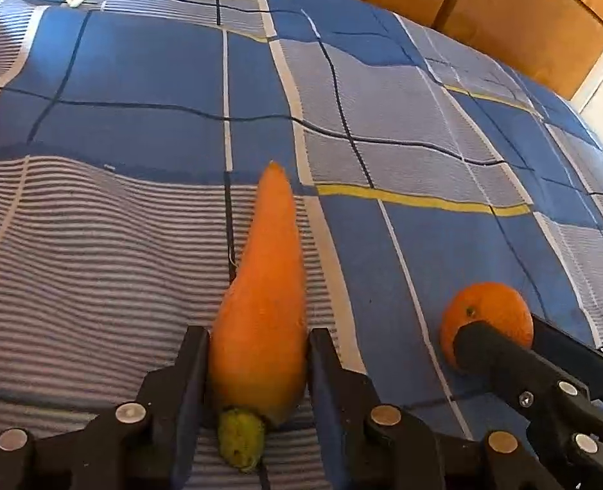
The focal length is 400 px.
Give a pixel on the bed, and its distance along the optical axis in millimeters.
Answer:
(131,96), 192 millimeters

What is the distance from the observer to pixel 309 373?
111 mm

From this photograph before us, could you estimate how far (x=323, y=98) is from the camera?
0.810 feet

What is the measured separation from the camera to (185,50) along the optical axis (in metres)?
0.226

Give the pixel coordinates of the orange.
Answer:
(490, 318)

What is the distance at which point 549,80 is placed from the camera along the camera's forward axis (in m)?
0.569

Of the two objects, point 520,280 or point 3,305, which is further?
point 520,280

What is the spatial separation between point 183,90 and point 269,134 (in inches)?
2.24

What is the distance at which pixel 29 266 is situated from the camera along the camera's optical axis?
0.386 feet

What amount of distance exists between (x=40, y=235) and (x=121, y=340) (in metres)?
0.054

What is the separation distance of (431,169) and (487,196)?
4.6 cm

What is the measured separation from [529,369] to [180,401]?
0.101 metres

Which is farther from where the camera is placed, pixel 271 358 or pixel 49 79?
pixel 49 79

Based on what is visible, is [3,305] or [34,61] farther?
[34,61]

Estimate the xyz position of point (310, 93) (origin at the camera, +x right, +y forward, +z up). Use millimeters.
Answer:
(7, 245, 98)

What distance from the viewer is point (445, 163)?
0.254 m

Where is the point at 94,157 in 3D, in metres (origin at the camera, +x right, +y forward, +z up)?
(-0.093, 0.159, 0.040)

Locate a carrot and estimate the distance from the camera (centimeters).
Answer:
[262,302], 11.8 centimeters

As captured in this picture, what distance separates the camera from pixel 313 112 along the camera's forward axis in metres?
0.235

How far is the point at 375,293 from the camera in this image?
0.166 meters
